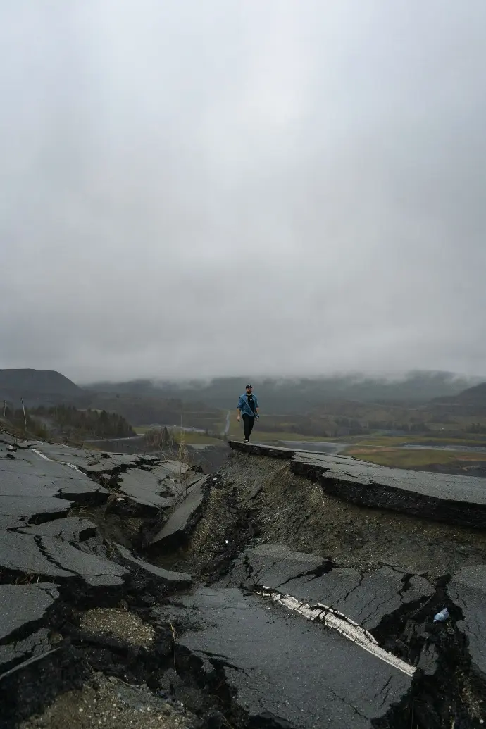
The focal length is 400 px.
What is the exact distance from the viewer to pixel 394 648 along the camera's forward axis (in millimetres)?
3732

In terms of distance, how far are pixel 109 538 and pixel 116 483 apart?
157 inches

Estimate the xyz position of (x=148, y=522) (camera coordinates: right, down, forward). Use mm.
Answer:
(-1895, 3170, 8008)

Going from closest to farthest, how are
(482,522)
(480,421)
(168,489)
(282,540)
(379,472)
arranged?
(482,522), (282,540), (379,472), (168,489), (480,421)

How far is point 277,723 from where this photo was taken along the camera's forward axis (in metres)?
2.81

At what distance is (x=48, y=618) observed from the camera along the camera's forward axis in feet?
10.8

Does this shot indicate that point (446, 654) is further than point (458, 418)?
No

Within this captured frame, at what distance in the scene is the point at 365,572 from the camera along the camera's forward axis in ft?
16.6

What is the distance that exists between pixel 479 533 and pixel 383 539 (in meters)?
1.22

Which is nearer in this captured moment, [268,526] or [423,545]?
[423,545]

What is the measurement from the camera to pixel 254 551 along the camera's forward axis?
250 inches

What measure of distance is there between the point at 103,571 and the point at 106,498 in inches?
151

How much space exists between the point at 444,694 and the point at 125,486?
8277 millimetres

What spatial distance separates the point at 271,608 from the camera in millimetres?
4617

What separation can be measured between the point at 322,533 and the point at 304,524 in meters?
0.55

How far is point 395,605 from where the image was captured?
429 cm

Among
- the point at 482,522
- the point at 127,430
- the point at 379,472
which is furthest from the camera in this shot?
the point at 127,430

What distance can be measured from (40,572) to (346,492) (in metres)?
4.70

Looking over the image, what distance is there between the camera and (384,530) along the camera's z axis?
231 inches

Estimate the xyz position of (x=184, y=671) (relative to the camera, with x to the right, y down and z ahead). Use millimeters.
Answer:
(-486, 2535, 3305)

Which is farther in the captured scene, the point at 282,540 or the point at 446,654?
the point at 282,540

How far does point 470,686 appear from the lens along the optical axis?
320cm

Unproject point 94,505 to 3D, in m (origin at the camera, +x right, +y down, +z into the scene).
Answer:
(-2.84, 2.68, 7.62)
